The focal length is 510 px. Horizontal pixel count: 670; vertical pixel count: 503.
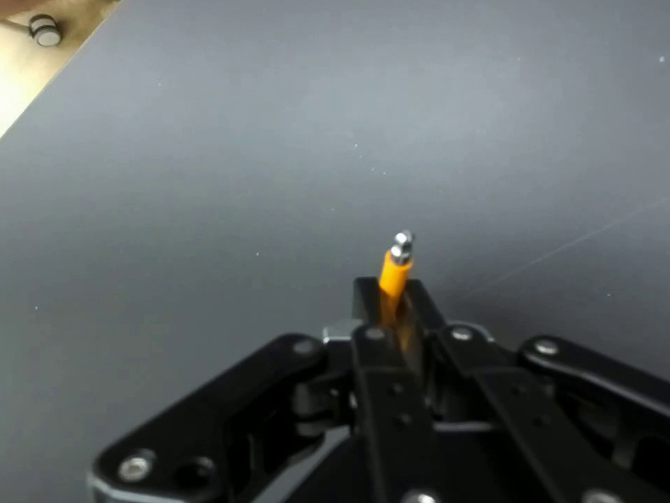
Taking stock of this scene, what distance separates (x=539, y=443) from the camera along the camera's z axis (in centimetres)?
8.4

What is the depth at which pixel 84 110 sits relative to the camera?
1.024ft

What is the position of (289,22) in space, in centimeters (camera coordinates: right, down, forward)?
(-2.3, -11.6, 26.0)

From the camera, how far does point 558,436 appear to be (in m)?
0.087

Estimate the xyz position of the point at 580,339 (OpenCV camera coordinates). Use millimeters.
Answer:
(106, 38, 231)

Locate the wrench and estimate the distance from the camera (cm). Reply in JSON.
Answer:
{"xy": [394, 275], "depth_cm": 15.6}

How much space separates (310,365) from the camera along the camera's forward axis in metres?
0.116

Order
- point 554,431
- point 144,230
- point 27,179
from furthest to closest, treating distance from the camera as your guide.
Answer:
point 27,179, point 144,230, point 554,431

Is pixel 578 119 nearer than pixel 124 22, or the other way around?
pixel 578 119

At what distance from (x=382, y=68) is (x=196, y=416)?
199 millimetres

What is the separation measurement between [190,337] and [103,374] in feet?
0.257

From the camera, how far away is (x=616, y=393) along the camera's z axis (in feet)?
0.356

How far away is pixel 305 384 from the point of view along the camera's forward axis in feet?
0.379

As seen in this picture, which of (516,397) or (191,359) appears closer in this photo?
(516,397)

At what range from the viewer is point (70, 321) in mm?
336

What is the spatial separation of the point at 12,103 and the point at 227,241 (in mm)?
1535

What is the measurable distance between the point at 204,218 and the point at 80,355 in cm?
14.0

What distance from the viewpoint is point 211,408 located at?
0.318ft
